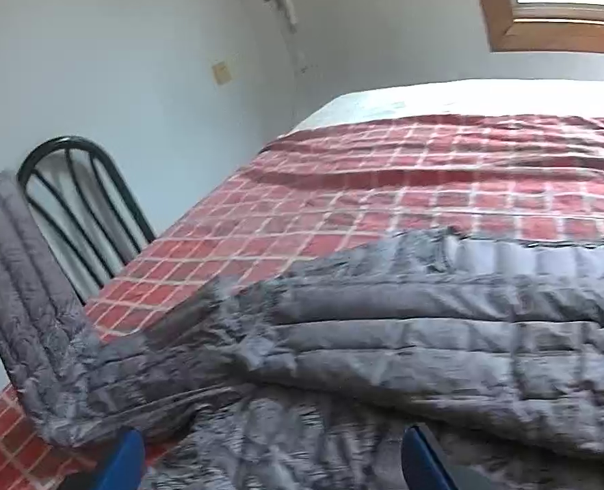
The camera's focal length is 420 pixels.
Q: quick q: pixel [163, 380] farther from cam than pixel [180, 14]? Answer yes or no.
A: No.
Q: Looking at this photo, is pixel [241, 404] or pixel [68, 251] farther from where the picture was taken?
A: Pixel [68, 251].
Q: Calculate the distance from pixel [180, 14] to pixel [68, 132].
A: 71.3 cm.
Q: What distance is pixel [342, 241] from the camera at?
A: 47.6 cm.
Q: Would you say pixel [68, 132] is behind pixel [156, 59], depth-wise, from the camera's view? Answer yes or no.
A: No.
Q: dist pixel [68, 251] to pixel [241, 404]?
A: 94.0 cm.
